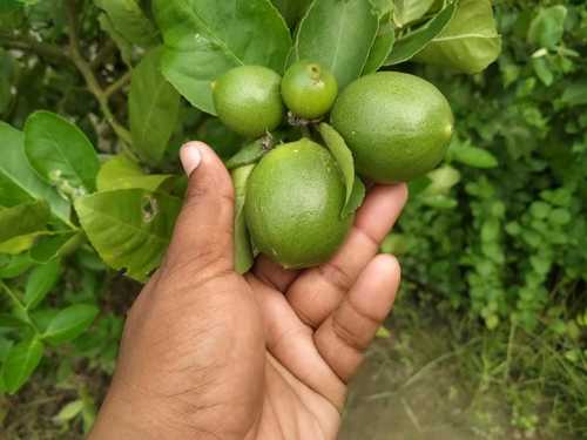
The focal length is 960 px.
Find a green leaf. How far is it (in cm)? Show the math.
Position in the image: (152, 108)
Endpoints: (152, 51), (154, 163)
Span in pixels = sqrt((154 - 152)^2 + (163 - 51)^2) = 112 px
Real span: about 5.2 cm
Distance = focal length * real span / span in pixels = 960 * 5.2 / 112 = 44.6 cm
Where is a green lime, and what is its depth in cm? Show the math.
Position in the image: (297, 205)
Endpoints: (295, 142), (298, 268)
Span in pixels = sqrt((298 - 295)^2 + (268 - 142)^2) = 126 px
Real span: about 5.3 cm
Distance = focal length * real span / span in pixels = 960 * 5.3 / 126 = 40.4 cm
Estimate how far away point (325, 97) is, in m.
0.400
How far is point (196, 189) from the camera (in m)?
0.417
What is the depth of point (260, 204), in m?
0.405
